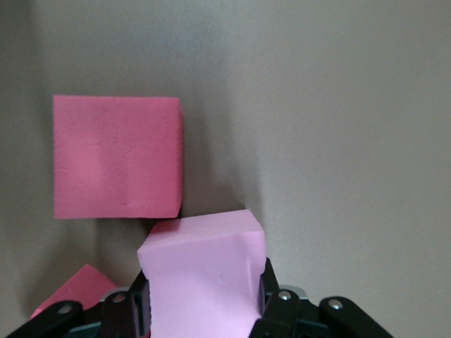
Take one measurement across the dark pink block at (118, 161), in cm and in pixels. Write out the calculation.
Actual size ≈ 5.8 cm
Edges: (118, 97), (118, 217)
Size in pixels = 217 − 97 = 120 px
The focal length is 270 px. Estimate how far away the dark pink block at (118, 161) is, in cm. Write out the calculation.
Depth = focal length × actual size ÷ size in pixels = 270 × 5.8 ÷ 120 = 13.1 cm
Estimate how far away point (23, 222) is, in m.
0.18
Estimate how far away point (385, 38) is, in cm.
20.3
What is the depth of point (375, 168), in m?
0.21
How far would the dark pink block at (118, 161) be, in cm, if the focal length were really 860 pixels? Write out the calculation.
Depth = focal length × actual size ÷ size in pixels = 860 × 5.8 ÷ 120 = 41.6 cm
